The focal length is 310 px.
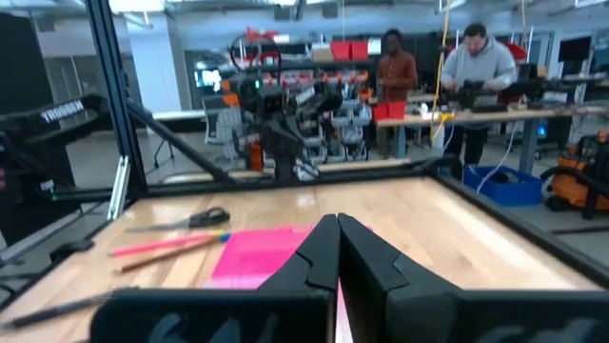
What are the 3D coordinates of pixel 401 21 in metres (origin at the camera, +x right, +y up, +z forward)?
(1.409, 2.242, 4.558)

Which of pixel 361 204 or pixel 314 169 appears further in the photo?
pixel 314 169

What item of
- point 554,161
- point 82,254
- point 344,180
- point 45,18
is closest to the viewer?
point 82,254

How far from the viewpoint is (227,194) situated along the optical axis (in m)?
0.73

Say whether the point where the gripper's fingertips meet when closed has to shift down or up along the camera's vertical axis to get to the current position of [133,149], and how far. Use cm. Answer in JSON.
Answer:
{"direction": "up", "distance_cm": 7.2}

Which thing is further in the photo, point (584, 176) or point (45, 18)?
point (45, 18)

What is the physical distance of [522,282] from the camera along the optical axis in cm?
36.9

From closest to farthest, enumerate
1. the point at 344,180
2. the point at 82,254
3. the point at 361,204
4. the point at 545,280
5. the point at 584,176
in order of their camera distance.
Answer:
the point at 545,280 → the point at 82,254 → the point at 361,204 → the point at 344,180 → the point at 584,176

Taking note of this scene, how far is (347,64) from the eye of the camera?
2.18 meters

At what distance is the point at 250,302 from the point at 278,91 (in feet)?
1.95

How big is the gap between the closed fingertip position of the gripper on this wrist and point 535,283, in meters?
0.39

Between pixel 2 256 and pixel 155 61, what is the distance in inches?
126.95

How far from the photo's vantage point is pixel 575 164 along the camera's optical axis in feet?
7.48

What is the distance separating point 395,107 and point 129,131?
197.8cm

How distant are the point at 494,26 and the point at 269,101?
539.0 cm

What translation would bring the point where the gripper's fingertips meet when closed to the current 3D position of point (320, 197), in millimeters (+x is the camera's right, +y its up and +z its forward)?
(20, -37, 570)

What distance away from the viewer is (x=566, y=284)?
36.2cm

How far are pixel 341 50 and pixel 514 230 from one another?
1939mm

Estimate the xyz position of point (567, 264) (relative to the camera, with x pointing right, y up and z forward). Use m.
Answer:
(0.337, -0.118, 0.394)

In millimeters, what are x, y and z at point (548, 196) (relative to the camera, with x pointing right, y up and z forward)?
(1973, -197, 2488)

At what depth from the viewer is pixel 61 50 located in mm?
4204

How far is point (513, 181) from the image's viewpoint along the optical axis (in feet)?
8.41

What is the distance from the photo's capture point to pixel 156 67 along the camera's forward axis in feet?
14.56

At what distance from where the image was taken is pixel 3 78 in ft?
6.74

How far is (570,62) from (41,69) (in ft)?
17.19

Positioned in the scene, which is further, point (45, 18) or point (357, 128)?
point (45, 18)

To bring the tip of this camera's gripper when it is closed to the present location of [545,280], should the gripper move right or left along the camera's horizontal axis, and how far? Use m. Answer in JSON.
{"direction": "right", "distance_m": 0.280}
